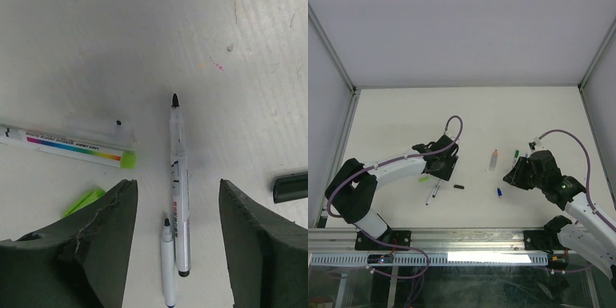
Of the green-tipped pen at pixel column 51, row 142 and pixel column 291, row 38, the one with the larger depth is the green-tipped pen at pixel column 51, row 142.
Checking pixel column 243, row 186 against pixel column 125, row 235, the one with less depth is pixel column 125, row 235.
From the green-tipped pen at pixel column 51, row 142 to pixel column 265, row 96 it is 5.0 inches.
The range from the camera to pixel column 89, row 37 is 5.7 inches.
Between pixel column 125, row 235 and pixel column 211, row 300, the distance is 5.8 inches.
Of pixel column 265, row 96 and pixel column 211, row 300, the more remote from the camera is pixel column 211, row 300.
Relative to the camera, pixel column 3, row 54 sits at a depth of 6.1 inches.
